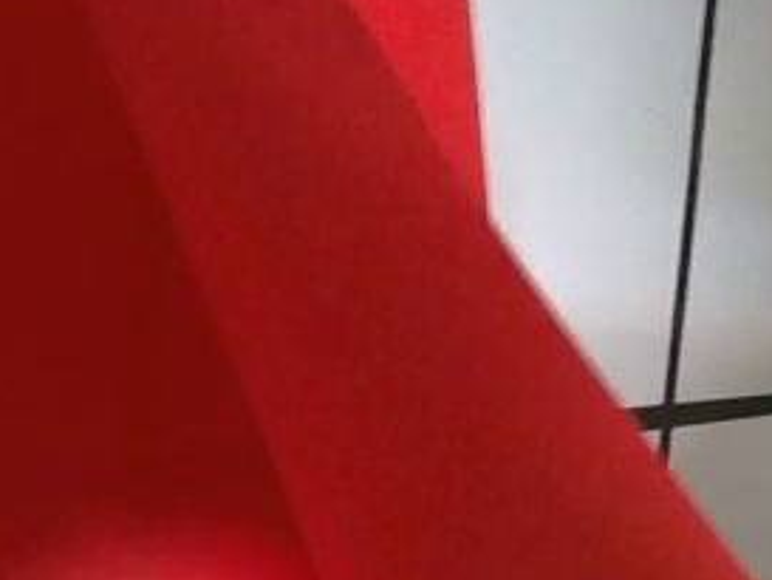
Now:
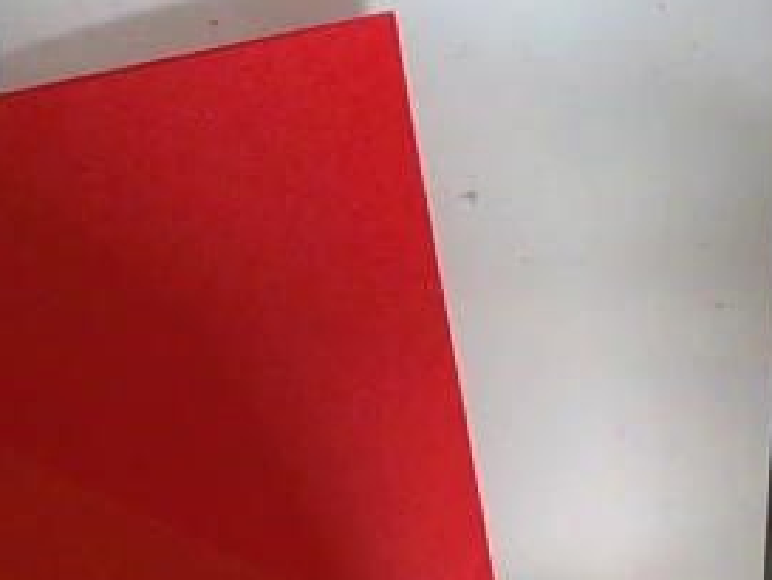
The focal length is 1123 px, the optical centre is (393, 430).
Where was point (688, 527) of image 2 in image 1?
[613, 289]
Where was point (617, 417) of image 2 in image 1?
[568, 177]
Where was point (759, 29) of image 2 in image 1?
out of view
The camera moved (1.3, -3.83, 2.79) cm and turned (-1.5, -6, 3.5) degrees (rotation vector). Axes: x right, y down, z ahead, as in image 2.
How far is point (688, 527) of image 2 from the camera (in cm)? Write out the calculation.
In image 1: (613, 289)
Lens distortion: small
Without the rotation = (613, 289) rotated by (1.5, 6, -3.5) degrees = (729, 238)
Shift in y = 238 - 527 = -289 px
Pixels from centre = 238 - 430 = -192 px
Depth = (focal length × move down - pixels from centre × move ahead) / shift = (1123 × (-3.83) - (-192) × 2.79) / (-289) = (-4301.09 - (-535.68)) / (-289) = -3765.41 / (-289) = 13.0 cm
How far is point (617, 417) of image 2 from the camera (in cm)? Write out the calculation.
In image 1: (568, 177)
Lens distortion: small
Without the rotation = (568, 177) rotated by (1.5, 6, -3.5) degrees = (675, 126)
Shift in y = 126 - 417 = -291 px
Pixels from centre = 126 - 430 = -304 px
Depth = (focal length × move down - pixels from centre × move ahead) / shift = (1123 × (-3.83) - (-304) × 2.79) / (-291) = (-4301.09 - (-848.16)) / (-291) = -3452.93 / (-291) = 11.9 cm
